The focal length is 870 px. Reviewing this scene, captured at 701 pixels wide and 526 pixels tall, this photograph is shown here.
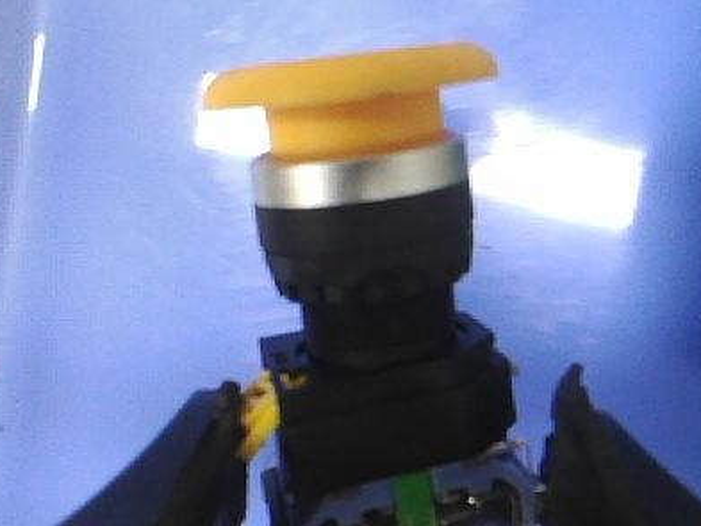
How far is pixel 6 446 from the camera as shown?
0.221 meters

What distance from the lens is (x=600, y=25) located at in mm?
194

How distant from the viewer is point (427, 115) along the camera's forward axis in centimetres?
11.9

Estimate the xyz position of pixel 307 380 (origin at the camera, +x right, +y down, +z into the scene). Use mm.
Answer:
(-6, 16, 120)

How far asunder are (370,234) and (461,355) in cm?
2.2

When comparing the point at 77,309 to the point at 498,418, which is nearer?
the point at 498,418

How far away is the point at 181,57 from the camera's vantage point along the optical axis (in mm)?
205

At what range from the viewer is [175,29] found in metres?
0.204

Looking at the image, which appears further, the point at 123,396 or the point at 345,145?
the point at 123,396

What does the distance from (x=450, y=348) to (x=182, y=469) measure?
0.141ft

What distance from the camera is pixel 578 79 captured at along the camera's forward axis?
0.645 feet

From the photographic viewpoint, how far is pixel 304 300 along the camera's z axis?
12.0cm

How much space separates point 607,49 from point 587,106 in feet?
0.044

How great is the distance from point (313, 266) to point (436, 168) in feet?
0.069

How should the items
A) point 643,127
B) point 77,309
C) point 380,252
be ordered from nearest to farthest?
point 380,252
point 643,127
point 77,309

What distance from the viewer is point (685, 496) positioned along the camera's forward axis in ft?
0.303

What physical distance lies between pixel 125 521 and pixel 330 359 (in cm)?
4.3

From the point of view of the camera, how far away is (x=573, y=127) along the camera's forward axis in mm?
198

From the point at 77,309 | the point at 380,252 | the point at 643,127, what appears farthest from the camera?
the point at 77,309

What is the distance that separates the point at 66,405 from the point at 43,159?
60mm

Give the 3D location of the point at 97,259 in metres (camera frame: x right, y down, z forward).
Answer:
(-0.060, -0.001, 0.214)

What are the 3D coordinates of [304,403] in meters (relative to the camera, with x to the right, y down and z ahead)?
(-0.006, 0.019, 0.116)
